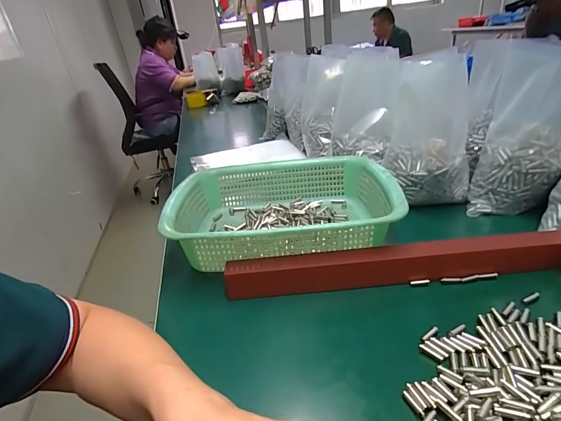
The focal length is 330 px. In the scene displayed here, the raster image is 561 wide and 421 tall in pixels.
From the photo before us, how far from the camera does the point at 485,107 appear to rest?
20.50 inches

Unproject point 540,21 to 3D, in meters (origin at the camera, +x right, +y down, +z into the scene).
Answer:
(0.953, -0.694, 1.208)

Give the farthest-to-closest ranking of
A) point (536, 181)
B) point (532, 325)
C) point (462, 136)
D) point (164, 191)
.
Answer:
point (164, 191) > point (462, 136) > point (536, 181) > point (532, 325)

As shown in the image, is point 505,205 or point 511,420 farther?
point 505,205

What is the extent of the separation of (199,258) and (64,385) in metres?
0.170

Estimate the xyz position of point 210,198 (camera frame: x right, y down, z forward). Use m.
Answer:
(-0.117, -0.020, 0.553)

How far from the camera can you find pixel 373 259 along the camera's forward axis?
36.9 cm

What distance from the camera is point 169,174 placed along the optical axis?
251.5cm

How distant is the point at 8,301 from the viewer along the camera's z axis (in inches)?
9.81

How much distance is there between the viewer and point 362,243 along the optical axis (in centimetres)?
38.3

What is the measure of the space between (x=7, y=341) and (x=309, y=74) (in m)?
0.736

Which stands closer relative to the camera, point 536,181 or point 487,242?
point 487,242

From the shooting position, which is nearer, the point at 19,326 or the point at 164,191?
the point at 19,326

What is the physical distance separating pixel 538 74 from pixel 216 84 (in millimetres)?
1536

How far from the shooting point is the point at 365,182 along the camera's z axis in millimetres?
512

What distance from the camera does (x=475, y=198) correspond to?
50.2 centimetres

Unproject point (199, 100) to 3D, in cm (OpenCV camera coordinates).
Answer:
(-36.4, -49.1, 147.4)

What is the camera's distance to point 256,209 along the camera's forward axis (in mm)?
550

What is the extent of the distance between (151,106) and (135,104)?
182mm

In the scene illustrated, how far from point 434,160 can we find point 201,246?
1.183 ft

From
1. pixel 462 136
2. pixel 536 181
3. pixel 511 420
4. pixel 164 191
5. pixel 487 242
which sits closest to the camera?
pixel 511 420

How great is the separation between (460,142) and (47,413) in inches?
32.87

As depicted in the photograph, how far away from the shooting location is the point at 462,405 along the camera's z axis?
24.5 centimetres
